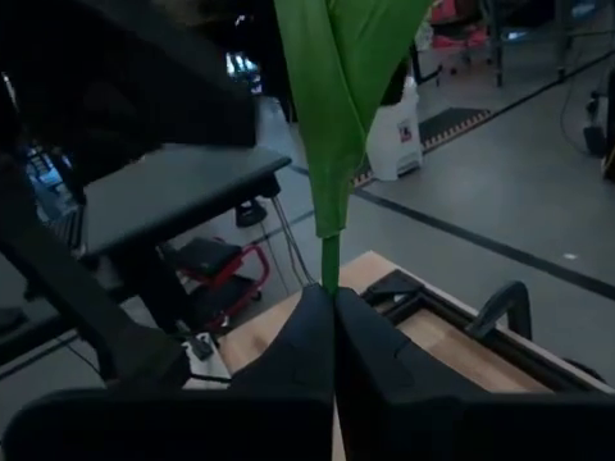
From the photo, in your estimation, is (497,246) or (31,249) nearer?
(31,249)

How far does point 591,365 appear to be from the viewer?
1.358 m

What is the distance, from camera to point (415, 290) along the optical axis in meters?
0.607

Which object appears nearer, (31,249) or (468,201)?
(31,249)

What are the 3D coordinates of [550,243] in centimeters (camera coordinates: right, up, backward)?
(109.5, -6.1, -191.4)

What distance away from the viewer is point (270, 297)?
2201mm

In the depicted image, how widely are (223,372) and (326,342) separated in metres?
0.536

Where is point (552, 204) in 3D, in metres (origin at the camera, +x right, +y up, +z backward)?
(1.253, 0.134, -2.167)

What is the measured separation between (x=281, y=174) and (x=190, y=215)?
2.896 metres

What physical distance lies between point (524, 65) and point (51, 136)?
4.946 m

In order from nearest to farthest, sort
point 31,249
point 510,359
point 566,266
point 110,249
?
1. point 31,249
2. point 510,359
3. point 110,249
4. point 566,266

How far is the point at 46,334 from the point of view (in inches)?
30.40

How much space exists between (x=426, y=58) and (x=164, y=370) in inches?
216.13

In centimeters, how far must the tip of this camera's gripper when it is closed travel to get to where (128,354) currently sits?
38.3

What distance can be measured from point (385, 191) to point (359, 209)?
0.812 ft

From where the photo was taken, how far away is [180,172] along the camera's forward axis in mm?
1047

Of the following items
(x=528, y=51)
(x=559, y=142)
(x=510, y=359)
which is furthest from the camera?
(x=528, y=51)

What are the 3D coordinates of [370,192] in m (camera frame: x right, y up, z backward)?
(0.430, 0.258, -2.879)

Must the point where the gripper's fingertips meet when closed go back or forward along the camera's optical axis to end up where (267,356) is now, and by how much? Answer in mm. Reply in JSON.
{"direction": "back", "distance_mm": 41}

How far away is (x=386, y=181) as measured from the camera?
296.8 cm

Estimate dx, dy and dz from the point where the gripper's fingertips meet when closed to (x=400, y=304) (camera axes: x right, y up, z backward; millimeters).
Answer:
(124, -85, -486)

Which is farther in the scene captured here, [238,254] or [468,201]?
[468,201]

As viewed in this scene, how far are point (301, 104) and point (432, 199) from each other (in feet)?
8.507

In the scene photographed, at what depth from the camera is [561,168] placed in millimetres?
2431

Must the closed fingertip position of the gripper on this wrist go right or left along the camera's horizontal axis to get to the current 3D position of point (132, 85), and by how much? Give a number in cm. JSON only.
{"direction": "left", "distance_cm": 4.7}

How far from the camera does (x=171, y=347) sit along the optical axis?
457 millimetres

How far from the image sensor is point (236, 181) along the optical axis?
34.42 inches
